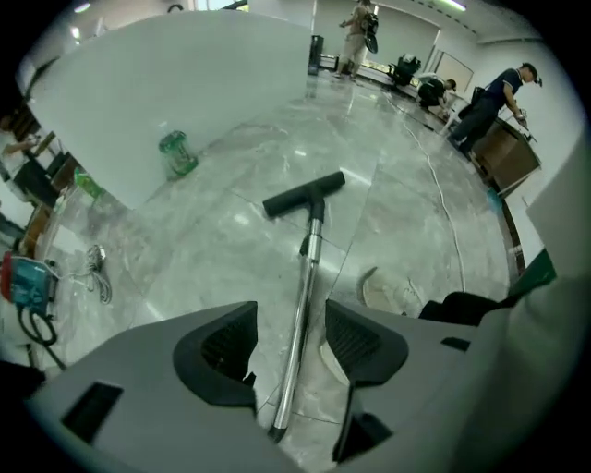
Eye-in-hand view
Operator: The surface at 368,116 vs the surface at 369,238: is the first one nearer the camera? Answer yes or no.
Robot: No.
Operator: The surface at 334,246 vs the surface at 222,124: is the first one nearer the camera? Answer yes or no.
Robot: Yes.
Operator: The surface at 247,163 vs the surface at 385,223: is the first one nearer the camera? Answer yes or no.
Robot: No.
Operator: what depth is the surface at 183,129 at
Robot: Depth: 365 mm.
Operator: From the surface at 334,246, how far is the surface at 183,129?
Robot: About 672 mm, straight-line.
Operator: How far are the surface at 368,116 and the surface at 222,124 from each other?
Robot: I get 1007 mm.
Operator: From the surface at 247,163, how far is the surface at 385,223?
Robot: approx 512 mm
